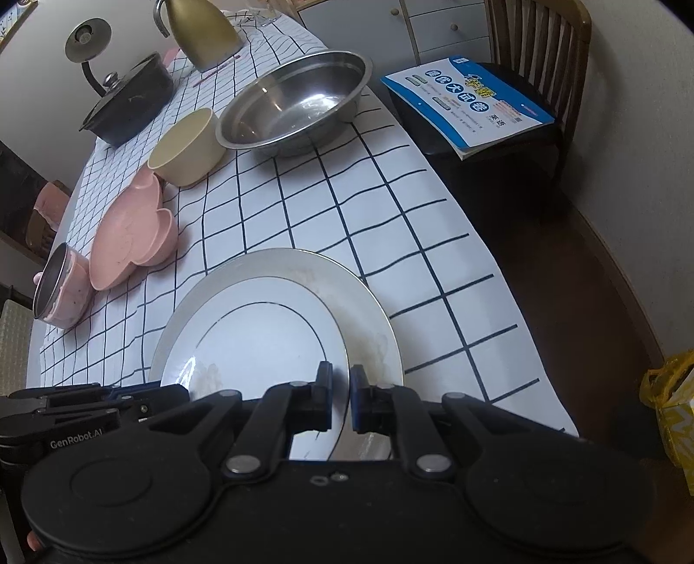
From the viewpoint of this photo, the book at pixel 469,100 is 66.5cm away.
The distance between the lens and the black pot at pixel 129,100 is 51.4cm.
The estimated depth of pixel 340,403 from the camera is 14.3cm.
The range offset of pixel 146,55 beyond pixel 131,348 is 46.6cm.
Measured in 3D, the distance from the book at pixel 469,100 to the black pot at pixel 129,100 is 82.5cm.
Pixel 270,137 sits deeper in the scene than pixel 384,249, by 11.5cm.
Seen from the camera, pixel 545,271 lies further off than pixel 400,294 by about 64.6cm.
